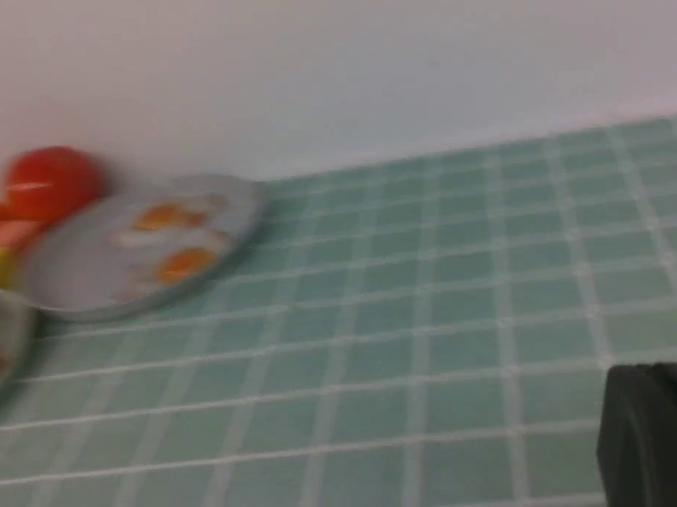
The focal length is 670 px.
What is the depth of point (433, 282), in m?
0.43
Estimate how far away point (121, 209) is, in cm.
59.3
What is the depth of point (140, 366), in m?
0.42
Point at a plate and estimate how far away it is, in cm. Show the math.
Position in the image: (139, 247)
Edge pixels: (19, 289), (263, 208)
Apparent size = √((263 − 19)² + (289 − 208)²) = 257 px
Real size ≈ 18.8 cm
Distance = focal length × real size / apparent size = 670 × 18.8 / 257 = 49.0 cm
